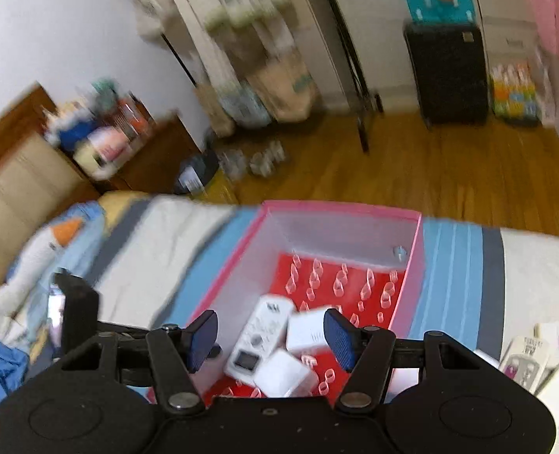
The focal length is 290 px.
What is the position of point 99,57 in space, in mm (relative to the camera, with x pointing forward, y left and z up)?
(1077, 890, 888)

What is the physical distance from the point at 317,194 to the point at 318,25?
0.953 metres

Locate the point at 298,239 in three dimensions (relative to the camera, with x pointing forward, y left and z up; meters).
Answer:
(0.424, -0.028, -0.019)

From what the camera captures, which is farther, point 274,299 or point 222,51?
point 222,51

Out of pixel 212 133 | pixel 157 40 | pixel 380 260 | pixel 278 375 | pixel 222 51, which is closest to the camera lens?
pixel 278 375

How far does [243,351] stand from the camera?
0.342m

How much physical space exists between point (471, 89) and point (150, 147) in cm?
145.4

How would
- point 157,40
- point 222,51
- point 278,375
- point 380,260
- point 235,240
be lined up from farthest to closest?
point 157,40
point 222,51
point 235,240
point 380,260
point 278,375

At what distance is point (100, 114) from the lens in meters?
1.062

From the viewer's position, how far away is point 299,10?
4.047 ft

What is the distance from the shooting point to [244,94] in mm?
1422

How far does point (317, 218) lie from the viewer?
1.213ft

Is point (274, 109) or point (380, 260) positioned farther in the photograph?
point (274, 109)

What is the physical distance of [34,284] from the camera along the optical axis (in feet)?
2.149

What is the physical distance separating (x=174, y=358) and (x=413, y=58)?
1.402 meters

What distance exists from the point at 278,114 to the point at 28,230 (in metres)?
1.283

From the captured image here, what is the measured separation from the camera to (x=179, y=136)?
118.2 cm

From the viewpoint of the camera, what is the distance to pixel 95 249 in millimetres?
750

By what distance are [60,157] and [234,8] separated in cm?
95.6

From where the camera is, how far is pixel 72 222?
2.465ft

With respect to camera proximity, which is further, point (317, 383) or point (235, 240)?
point (235, 240)

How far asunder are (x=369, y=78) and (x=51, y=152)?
1.558 metres

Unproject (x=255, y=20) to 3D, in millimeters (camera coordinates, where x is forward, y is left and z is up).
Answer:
(1134, 104, 1000)
